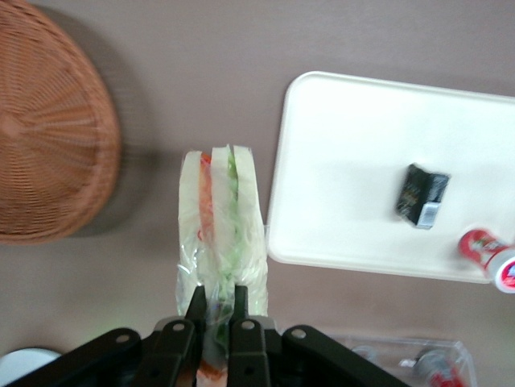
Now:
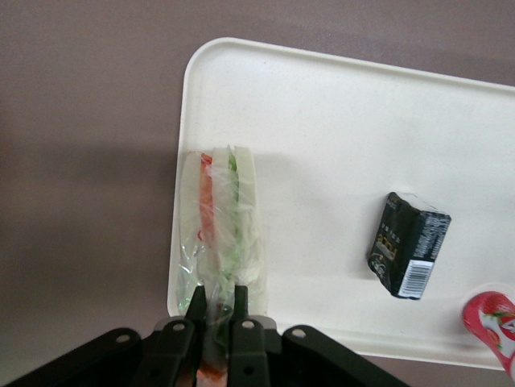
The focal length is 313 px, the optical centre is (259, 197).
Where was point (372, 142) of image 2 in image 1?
[400, 132]
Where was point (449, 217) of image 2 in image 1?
[448, 176]
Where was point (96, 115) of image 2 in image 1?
[227, 120]
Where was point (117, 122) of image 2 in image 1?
[240, 124]
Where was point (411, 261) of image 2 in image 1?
[425, 205]
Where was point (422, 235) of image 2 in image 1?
[431, 188]
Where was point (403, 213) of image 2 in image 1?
[421, 175]
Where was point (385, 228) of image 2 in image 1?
[409, 185]
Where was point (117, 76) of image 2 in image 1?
[242, 95]
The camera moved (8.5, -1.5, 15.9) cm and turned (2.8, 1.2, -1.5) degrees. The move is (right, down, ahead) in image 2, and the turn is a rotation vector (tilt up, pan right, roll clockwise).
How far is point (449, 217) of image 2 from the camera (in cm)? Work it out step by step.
Match in image 1: (448, 176)
Lens distortion: small
Corrected for the turn = (448, 176) rotated by (-2.8, -1.2, 1.5) degrees = (439, 196)
Parallax in y = 196 - 217 = -21 px
Pixels from centre = 196 - 197 = -1 px
Depth = (focal length * move down - pixels from centre * move ahead) / parallax = (313 * (-1.5) - (-1) * 15.9) / (-21) = (-469.5 - (-15.9)) / (-21) = -453.6 / (-21) = 21.6 cm
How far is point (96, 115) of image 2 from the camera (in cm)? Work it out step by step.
Match in image 1: (227, 120)
Lens distortion: small
Corrected for the turn = (227, 120) rotated by (-2.8, -1.2, 1.5) degrees = (223, 135)
Parallax in x = 223 - 96 = 127 px
Pixels from centre = 223 - 259 = -36 px
Depth = (focal length * move right - pixels from centre * move ahead) / parallax = (313 * 8.5 - (-36) * 15.9) / 127 = (2660.5 - (-572.4)) / 127 = 3232.9 / 127 = 25.5 cm
